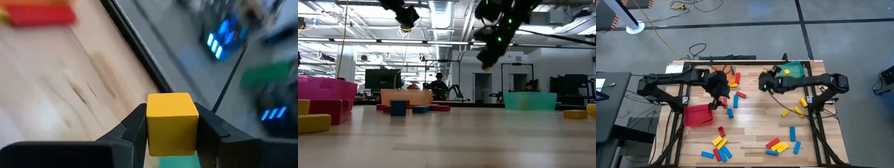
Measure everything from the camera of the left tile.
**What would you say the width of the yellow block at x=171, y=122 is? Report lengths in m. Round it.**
Best guess: 0.03 metres.

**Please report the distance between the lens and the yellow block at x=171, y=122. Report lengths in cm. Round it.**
About 8 centimetres.

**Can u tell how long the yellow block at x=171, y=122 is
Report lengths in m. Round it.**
around 0.04 metres

